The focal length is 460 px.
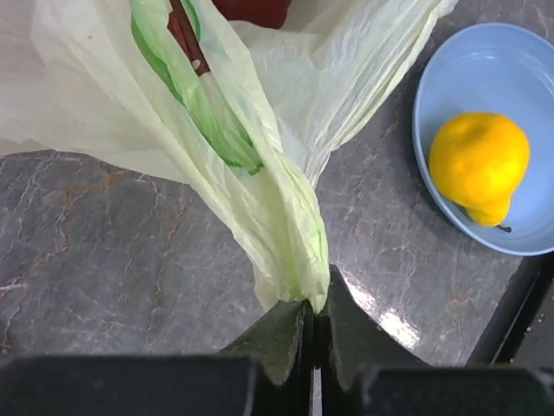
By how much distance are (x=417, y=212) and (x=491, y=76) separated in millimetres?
145

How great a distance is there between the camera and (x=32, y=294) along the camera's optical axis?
287 millimetres

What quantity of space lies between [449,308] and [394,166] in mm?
123

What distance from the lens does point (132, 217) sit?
1.008 ft

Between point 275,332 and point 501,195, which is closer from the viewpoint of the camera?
point 275,332

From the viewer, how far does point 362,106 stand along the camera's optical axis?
0.172 meters

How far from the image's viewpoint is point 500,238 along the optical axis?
0.362 metres

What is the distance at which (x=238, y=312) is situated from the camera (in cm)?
31.5

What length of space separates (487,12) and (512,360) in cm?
31.4

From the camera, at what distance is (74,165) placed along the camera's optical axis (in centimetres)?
30.3

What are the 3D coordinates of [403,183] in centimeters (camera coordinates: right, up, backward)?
(10.2, 2.0, -36.2)

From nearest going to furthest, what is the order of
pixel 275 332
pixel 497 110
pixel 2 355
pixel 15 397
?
pixel 15 397 < pixel 275 332 < pixel 2 355 < pixel 497 110

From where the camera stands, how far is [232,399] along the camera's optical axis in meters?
0.032

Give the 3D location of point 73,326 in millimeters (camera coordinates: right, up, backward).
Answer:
(-123, -72, -290)

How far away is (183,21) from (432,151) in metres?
0.247

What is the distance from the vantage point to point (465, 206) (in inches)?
13.05

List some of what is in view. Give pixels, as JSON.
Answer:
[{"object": "plastic bag", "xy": [83, 75]}]

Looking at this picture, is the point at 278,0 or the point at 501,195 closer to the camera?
the point at 278,0
